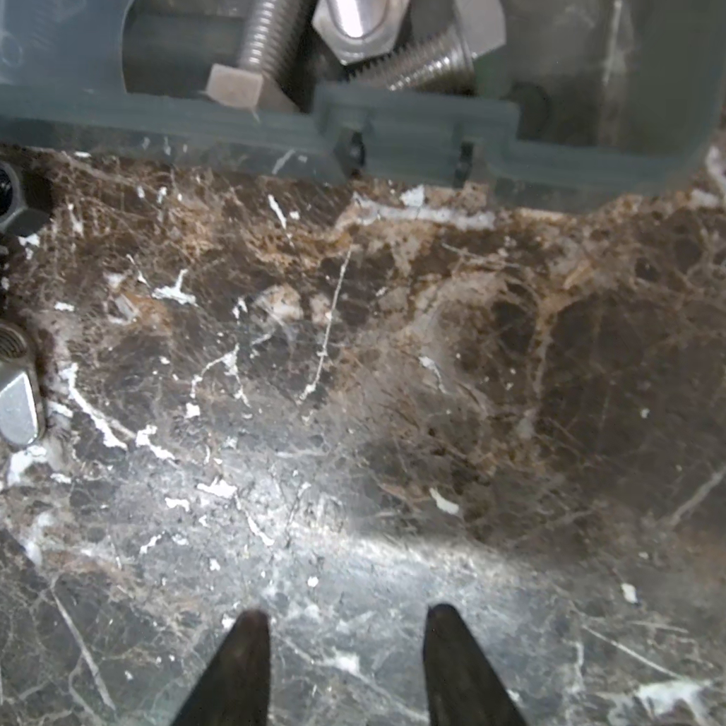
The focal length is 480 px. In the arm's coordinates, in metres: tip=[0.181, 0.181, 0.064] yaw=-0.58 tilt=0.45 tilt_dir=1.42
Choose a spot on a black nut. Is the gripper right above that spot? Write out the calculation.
Black nut: at (12, 208)
Going straight down, the gripper lands at: (378, 525)
Gap right in the image ≈ -0.114 m
Gap up in the image ≈ 0.092 m
Image right, in the arm's axes = (cos(yaw), sin(yaw)) = (cos(-0.58), sin(-0.58)) = (0.836, -0.548)
Image up, in the arm's axes = (-sin(yaw), cos(yaw)) = (0.548, 0.836)
Move = gap right · image right + gap up · image up = -0.114 · (0.836, -0.548) + 0.092 · (0.548, 0.836) = (-0.045, 0.139) m
Goal = tip + move = (0.181, 0.181) + (-0.045, 0.139) = (0.136, 0.320) m
Length of the move = √((-0.045)² + 0.139²) = 0.146 m
Lined up (within 0.02 m)? 0.146 ≥ 0.02, so no
